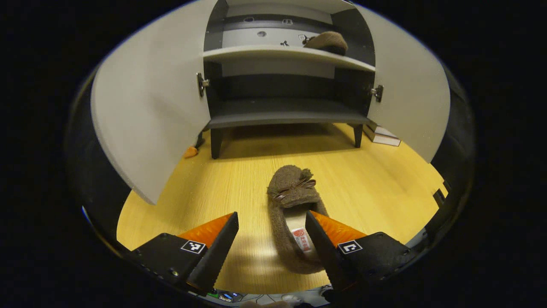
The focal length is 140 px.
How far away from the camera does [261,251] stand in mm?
157

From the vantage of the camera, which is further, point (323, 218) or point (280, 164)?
point (280, 164)

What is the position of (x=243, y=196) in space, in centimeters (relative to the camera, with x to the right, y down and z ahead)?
(-5.5, 8.7, 24.2)

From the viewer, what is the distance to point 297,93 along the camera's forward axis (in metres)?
0.488

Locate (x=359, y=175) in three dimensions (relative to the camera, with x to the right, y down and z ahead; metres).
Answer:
(0.209, 0.053, 0.281)

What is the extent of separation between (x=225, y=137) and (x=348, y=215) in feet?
1.343

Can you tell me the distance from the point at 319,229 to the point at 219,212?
0.179 m

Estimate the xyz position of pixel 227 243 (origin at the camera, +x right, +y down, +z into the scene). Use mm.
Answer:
(-42, 90, 96)

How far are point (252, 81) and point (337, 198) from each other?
497mm

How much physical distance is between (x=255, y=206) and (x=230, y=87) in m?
0.461

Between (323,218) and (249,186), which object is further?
(249,186)

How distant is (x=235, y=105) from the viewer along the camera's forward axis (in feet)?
1.238

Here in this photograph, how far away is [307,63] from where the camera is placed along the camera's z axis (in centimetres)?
41.1

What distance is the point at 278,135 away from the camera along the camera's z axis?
16.87 inches

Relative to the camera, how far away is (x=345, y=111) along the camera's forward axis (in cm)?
35.2

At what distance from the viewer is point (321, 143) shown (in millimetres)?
396

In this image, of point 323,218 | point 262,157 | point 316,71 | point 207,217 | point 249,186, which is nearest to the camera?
point 323,218

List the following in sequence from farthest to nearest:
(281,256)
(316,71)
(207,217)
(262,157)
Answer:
(316,71) > (262,157) > (207,217) > (281,256)

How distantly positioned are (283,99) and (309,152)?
9.41 inches

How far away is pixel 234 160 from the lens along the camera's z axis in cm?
33.0

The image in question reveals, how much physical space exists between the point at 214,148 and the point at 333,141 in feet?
1.147

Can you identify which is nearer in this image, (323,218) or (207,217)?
(323,218)

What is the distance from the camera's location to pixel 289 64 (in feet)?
1.345
